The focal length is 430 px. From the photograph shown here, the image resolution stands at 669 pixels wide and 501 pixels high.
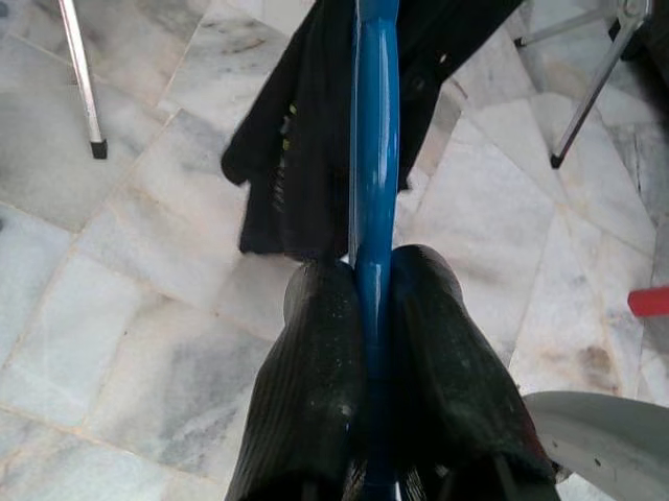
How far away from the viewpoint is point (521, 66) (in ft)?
4.009

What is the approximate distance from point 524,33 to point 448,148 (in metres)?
0.534

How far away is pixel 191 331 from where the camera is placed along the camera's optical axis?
2.464ft

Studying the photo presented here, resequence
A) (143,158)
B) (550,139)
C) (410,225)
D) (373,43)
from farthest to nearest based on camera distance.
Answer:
(550,139) > (410,225) > (143,158) > (373,43)

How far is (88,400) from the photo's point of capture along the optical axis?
0.675m

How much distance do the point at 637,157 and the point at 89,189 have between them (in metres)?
1.434

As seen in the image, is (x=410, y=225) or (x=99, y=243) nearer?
(x=99, y=243)

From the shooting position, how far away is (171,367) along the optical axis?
2.375 feet

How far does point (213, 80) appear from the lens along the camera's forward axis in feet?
2.965

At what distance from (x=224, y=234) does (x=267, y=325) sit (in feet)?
0.634

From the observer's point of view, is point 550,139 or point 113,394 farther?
point 550,139

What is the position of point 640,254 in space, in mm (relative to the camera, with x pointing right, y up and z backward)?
(823, -8, -1139)

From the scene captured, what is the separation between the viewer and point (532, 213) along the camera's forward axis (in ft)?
3.527

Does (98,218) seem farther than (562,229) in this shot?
No

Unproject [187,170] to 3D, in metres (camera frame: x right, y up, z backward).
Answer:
(-0.292, 0.158, -0.832)

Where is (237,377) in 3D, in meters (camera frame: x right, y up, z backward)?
(-0.174, -0.224, -0.752)

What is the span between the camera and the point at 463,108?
3.643 ft

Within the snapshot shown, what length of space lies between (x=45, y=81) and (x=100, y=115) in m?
0.114

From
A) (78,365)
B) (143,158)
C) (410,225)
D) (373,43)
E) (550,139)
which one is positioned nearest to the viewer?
(373,43)

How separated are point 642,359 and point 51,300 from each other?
1.285m

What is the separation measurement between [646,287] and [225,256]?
1079mm

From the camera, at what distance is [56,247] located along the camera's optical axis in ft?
2.378

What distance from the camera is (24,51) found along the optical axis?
80.4cm
